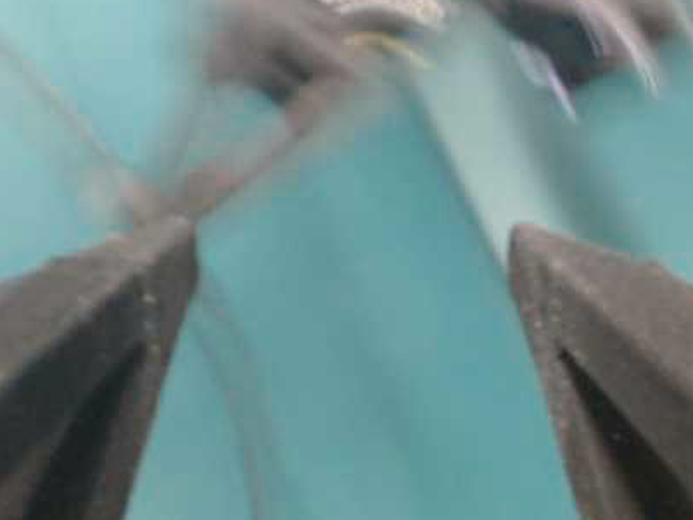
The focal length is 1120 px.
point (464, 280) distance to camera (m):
0.700
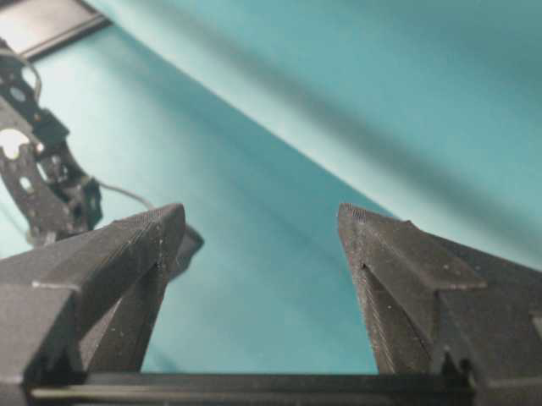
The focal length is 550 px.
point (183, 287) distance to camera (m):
0.564
